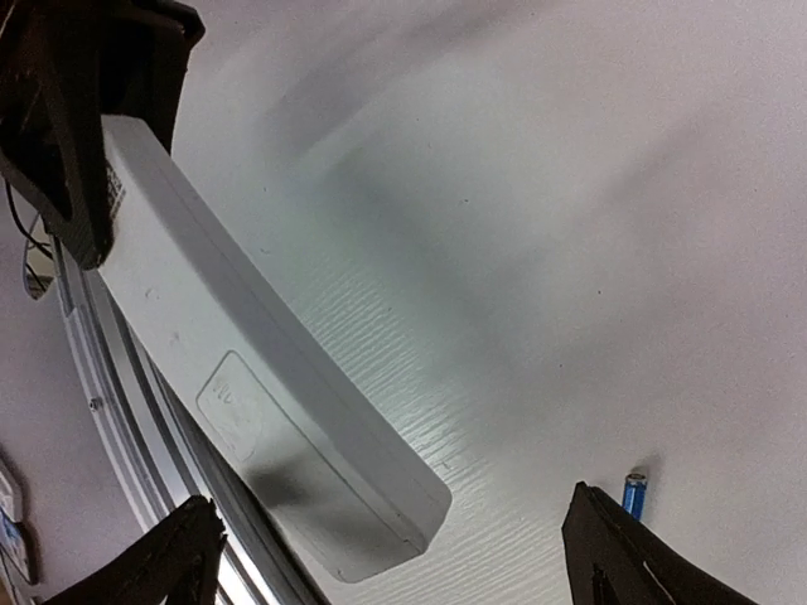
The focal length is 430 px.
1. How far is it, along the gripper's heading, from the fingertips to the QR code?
about 4 cm
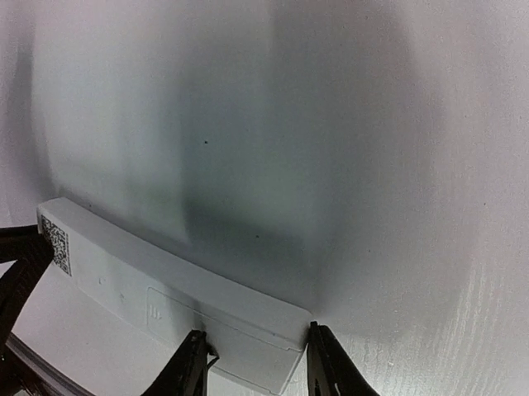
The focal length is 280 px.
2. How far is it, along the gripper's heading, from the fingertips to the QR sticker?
about 4 cm
